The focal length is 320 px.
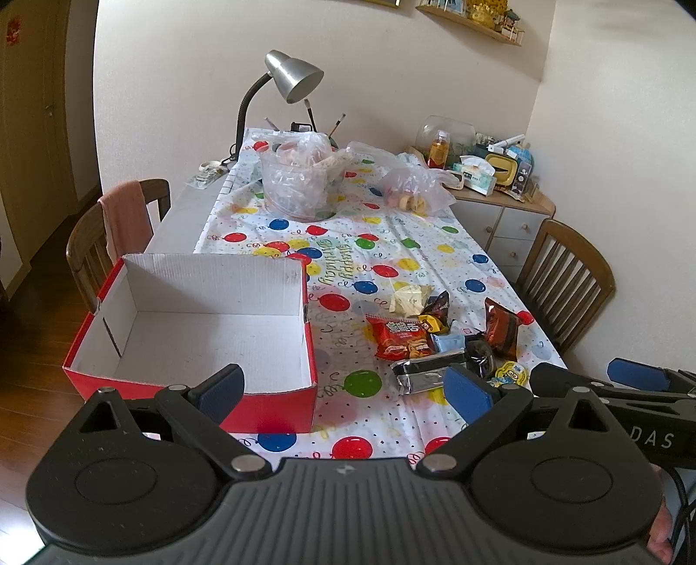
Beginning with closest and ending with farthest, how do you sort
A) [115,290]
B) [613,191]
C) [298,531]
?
[298,531]
[115,290]
[613,191]

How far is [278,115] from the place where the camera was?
1002 millimetres

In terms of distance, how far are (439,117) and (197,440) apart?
1282 mm

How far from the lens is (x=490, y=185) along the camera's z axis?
1.020 meters

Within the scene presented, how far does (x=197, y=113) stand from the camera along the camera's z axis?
0.921m

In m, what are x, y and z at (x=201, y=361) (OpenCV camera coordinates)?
(-0.190, 0.095, 0.394)

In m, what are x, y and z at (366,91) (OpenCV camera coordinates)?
(0.075, -0.702, 1.005)

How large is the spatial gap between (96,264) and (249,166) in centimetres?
52.8

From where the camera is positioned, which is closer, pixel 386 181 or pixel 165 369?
pixel 165 369

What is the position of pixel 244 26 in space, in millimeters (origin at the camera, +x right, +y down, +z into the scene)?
(-328, -862, 768)

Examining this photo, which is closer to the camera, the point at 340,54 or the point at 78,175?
the point at 340,54

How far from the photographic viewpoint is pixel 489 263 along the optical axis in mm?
711

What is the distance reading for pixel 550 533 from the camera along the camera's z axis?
0.112 feet

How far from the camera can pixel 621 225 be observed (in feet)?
2.564

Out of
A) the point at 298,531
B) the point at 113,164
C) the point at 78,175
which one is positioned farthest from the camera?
the point at 78,175

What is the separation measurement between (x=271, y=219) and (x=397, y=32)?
84.4 centimetres

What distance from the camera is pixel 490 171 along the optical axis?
101.2 cm

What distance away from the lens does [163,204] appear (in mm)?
850

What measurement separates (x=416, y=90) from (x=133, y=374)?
1.213m

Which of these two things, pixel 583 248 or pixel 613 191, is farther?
pixel 583 248

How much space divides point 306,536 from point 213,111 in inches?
46.83

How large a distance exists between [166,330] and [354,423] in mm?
294

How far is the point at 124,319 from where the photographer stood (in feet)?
1.252
